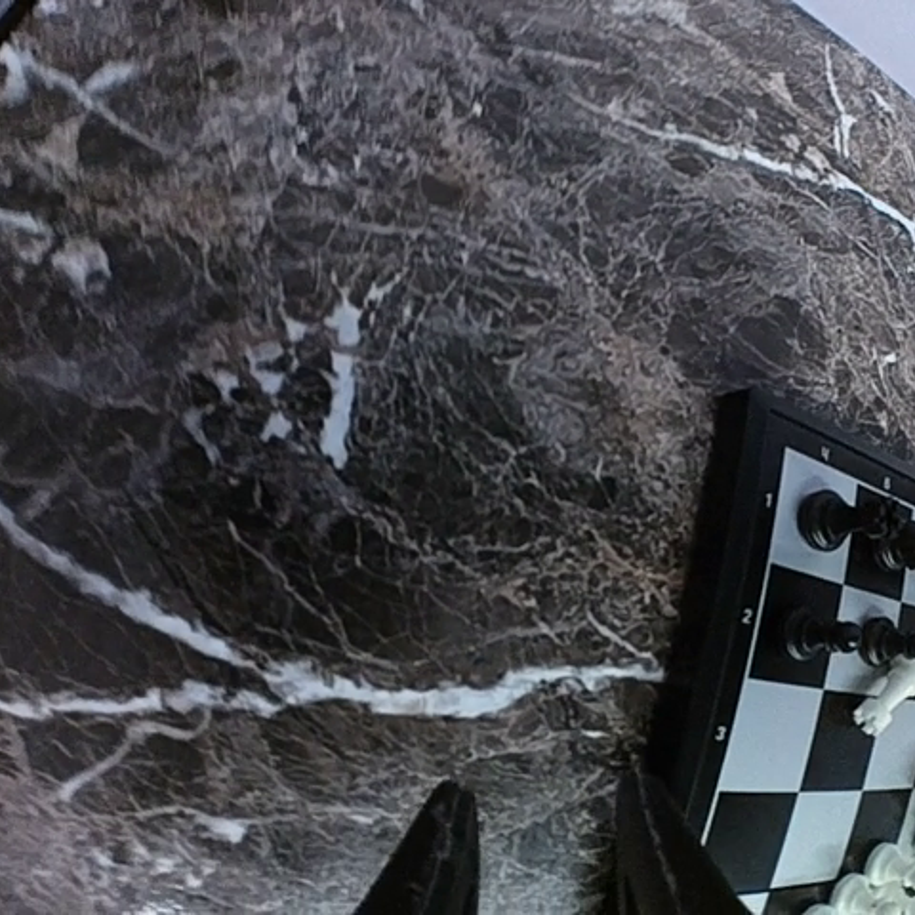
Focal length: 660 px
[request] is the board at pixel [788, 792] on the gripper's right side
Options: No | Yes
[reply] Yes
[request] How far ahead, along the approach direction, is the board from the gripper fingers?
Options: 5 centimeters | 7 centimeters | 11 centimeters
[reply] 5 centimeters
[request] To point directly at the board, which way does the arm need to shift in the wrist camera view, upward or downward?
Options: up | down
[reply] down
